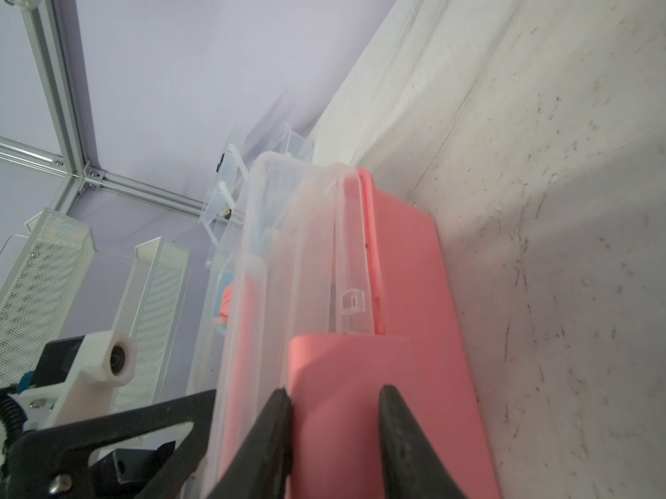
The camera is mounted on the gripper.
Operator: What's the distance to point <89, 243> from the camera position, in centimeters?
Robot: roughly 54.4 centimeters
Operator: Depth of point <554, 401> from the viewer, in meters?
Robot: roughly 0.127 meters
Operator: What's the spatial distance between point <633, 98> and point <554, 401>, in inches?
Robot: roughly 5.3 inches
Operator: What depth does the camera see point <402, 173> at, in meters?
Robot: roughly 0.256 meters
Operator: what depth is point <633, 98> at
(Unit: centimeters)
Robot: roughly 12.7 centimeters
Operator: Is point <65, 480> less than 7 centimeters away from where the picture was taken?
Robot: no
